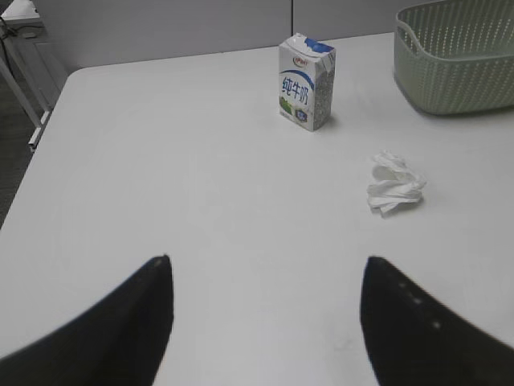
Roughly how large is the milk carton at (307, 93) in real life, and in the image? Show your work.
Real span ≈ 11.0 cm
Edge pixels: (307, 38), (307, 129)
Span in the image = 129 − 38 = 91 px
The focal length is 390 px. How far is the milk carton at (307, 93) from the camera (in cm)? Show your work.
Depth = focal length × real span ÷ span in the image = 390 × 11.0 ÷ 91 = 47.1 cm
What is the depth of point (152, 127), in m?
0.551
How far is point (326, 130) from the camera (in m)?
0.516
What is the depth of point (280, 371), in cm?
31.4
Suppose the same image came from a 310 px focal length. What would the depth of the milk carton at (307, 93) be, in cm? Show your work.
Depth = focal length × real span ÷ span in the image = 310 × 11.0 ÷ 91 = 37.5 cm
